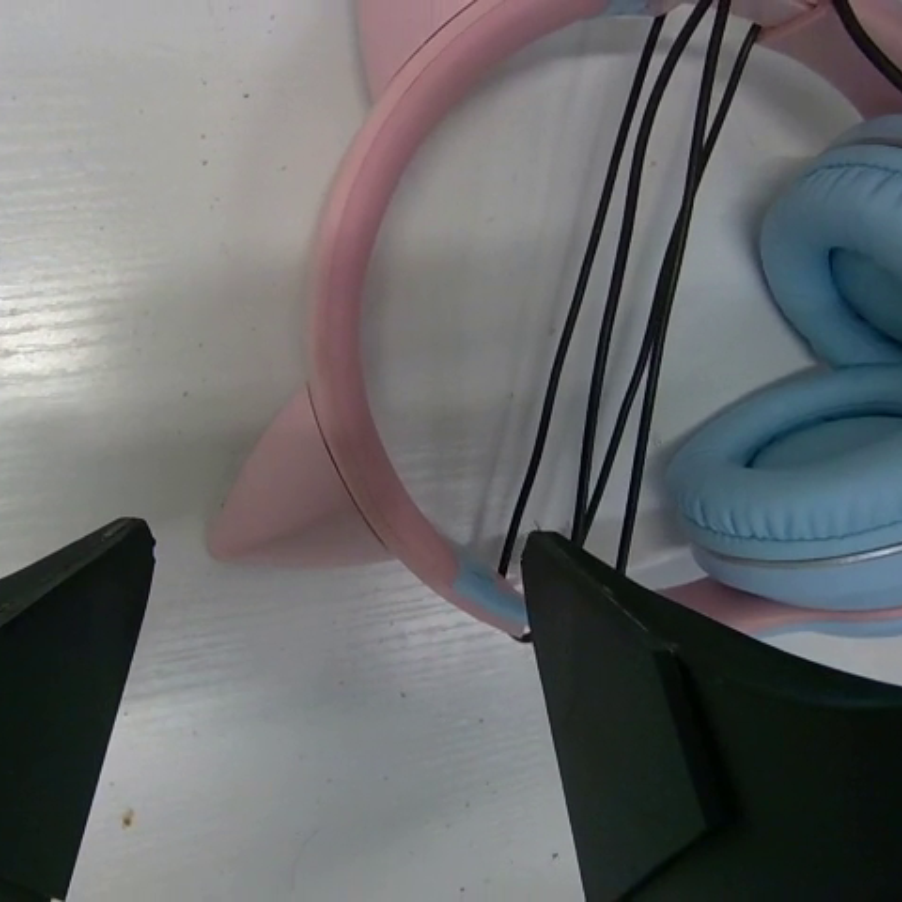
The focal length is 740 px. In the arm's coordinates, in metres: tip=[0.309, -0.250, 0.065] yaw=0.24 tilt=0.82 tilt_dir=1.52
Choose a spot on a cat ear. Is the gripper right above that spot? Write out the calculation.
Cat ear: at (273, 508)
Going straight down, the gripper lands at: (284, 498)
Offset right in the image ≈ -0.004 m
Offset up in the image ≈ -0.002 m
Image right, in the arm's axes = (cos(yaw), sin(yaw)) = (cos(0.24), sin(0.24)) = (0.971, 0.238)
Image up, in the arm's axes = (-sin(yaw), cos(yaw)) = (-0.238, 0.971)
Move = offset right × image right + offset up × image up = -0.004 × (0.971, 0.238) + (-0.002) × (-0.238, 0.971) = (-0.003, -0.003) m
Goal = tip + move = (0.309, -0.250) + (-0.003, -0.003) = (0.306, -0.253) m
Distance to move = √((-0.003)² + (-0.003)²) = 0.004 m
Lined up (within 0.02 m)? 0.004 < 0.02, so yes
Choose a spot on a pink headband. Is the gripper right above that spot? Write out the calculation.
Pink headband: at (337, 357)
Going straight down, the gripper lands at: (284, 498)
Offset right in the image ≈ 0.007 m
Offset up in the image ≈ 0.037 m
Image right, in the arm's axes = (cos(yaw), sin(yaw)) = (cos(0.24), sin(0.24)) = (0.971, 0.238)
Image up, in the arm's axes = (-sin(yaw), cos(yaw)) = (-0.238, 0.971)
Move = offset right × image right + offset up × image up = 0.007 × (0.971, 0.238) + 0.037 × (-0.238, 0.971) = (-0.002, 0.038) m
Goal = tip + move = (0.309, -0.250) + (-0.002, 0.038) = (0.307, -0.212) m
Distance to move = √((-0.002)² + 0.038²) = 0.038 m
Lined up (within 0.02 m)? 0.038 ≥ 0.02, so no
